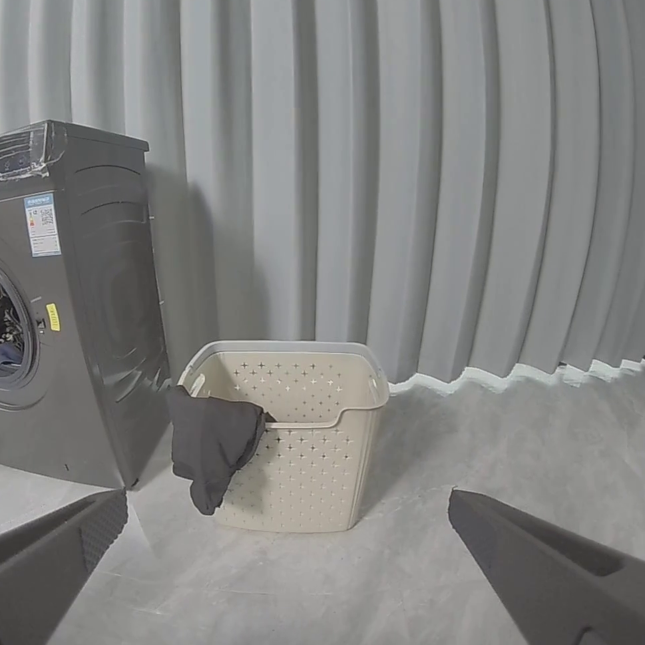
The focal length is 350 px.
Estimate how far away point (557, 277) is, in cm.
105.4
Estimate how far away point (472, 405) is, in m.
1.093
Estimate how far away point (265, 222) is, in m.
1.092
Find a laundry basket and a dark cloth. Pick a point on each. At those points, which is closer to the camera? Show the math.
Laundry basket: pixel (326, 393), depth: about 81.1 cm
Dark cloth: pixel (215, 432), depth: about 53.8 cm
Compare the depths: 53.8 < 81.1
Closer to the camera: dark cloth
